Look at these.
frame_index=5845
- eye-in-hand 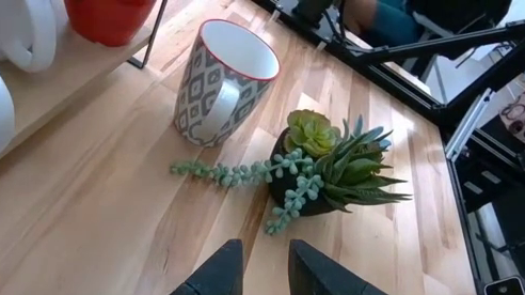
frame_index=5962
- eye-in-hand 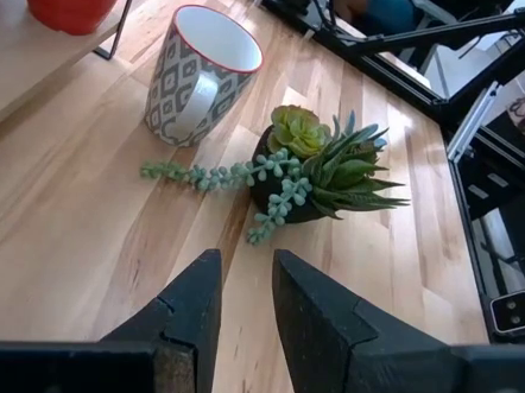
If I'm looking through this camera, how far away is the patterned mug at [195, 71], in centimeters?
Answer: 30cm
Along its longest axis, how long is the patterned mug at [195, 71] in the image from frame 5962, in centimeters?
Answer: 12cm
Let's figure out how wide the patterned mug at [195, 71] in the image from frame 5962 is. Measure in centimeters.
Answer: 8cm
